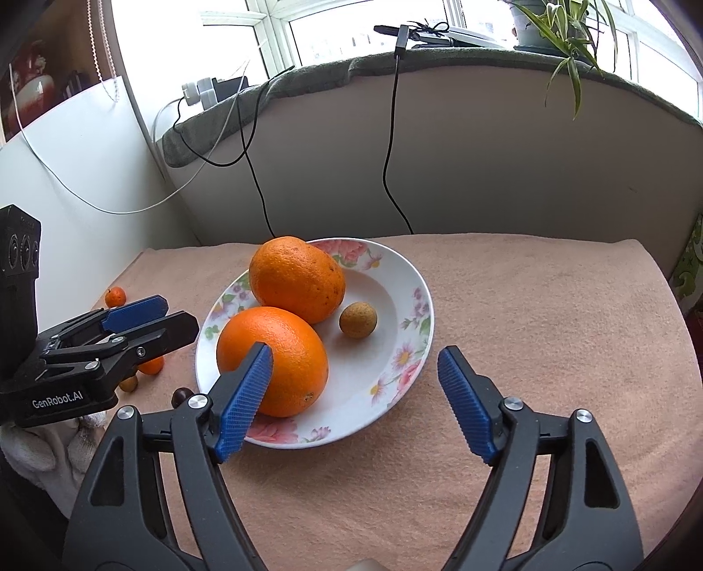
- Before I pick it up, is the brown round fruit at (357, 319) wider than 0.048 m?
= no
